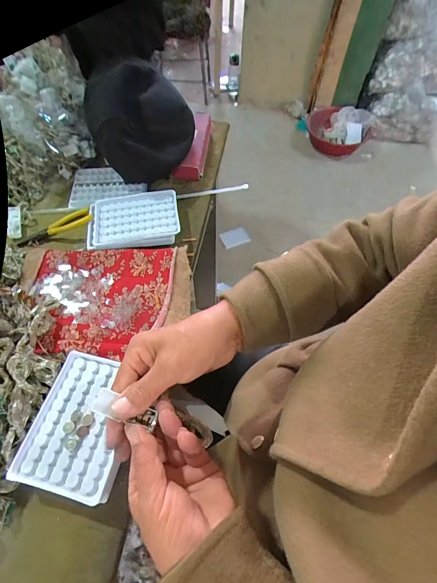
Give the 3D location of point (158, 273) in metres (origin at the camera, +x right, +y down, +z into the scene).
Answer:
(-0.084, -0.026, 0.419)

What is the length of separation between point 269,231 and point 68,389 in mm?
1218

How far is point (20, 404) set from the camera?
1.033 ft

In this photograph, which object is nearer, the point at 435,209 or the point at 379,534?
the point at 379,534

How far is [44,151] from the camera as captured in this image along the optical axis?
0.502 meters

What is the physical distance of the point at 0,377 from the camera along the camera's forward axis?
33.4cm

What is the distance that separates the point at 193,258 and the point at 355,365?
299mm

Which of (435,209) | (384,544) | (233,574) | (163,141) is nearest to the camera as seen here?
(384,544)

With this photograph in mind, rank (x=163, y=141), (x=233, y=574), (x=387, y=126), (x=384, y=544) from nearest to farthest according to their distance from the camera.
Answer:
(x=384, y=544) < (x=233, y=574) < (x=163, y=141) < (x=387, y=126)

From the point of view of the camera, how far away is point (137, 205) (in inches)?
18.68

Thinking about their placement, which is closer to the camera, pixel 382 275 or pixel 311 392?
pixel 311 392

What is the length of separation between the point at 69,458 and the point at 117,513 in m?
0.072

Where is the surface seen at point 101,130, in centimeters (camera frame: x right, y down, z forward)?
(-16.9, -23.2, 43.4)

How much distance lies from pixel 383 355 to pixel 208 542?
17.0 centimetres

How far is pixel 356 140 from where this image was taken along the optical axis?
1.613 meters

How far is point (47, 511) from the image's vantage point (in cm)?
29.5

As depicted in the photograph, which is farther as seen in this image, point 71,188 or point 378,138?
point 378,138

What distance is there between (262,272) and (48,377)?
268 mm

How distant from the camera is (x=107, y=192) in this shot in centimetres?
50.5

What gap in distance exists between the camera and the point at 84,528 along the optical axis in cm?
28.9

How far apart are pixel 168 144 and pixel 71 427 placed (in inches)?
16.53

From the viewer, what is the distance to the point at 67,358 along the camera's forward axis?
34.3cm

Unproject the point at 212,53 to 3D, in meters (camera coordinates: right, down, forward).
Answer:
(-0.037, -1.389, 1.760)
